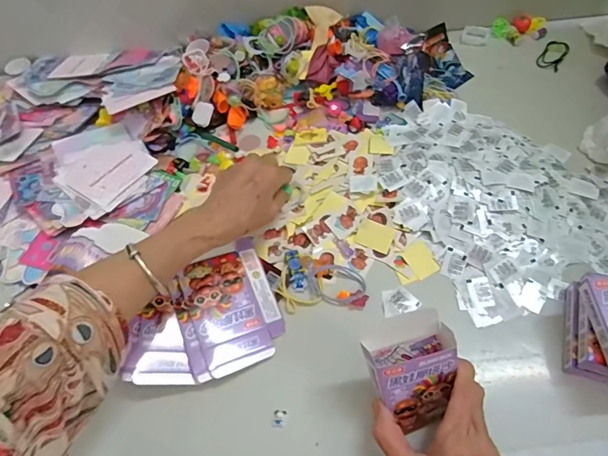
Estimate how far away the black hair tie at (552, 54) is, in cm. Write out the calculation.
Opposite edges: (561, 41), (544, 68)
Real size ≈ 4.8 cm
Apparent size = √((561 - 544)² + (68 - 41)²) = 32 px
Focal length ≈ 420 px
Depth = focal length · real size / apparent size = 420 · 4.8 / 32 = 63.0 cm
